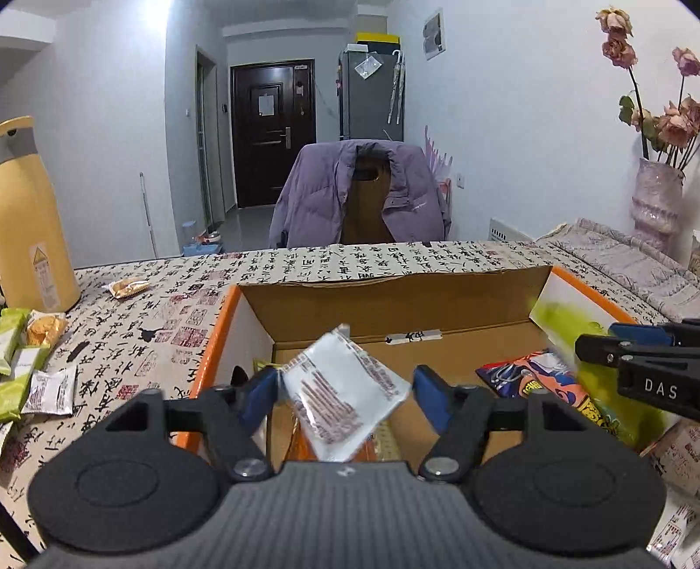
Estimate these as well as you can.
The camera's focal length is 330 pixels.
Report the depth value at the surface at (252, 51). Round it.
approx. 346 cm
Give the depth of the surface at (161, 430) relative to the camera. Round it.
approx. 7 cm
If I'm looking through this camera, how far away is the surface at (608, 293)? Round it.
approx. 40 cm
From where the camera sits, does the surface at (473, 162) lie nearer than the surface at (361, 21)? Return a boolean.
true
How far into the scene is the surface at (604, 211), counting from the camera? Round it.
approx. 76 cm
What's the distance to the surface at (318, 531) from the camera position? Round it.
approx. 4 cm
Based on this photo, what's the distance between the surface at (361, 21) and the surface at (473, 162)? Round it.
approx. 260 cm
